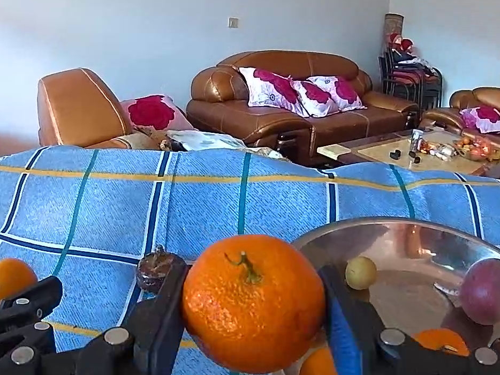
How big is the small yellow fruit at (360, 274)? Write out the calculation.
Physical span ≈ 2.7 cm
Opposite edges: (357, 290), (365, 256)
Span in the image = √((365 − 357)² + (290 − 256)²) = 35 px
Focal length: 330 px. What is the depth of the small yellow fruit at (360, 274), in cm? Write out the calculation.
Depth = focal length × physical span / span in the image = 330 × 2.7 / 35 = 25.5 cm
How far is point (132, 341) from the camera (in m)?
0.073
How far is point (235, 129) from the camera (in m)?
2.112
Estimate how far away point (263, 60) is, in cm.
266.5
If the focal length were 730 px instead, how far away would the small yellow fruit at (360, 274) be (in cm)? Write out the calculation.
Depth = focal length × physical span / span in the image = 730 × 2.7 / 35 = 56.3 cm
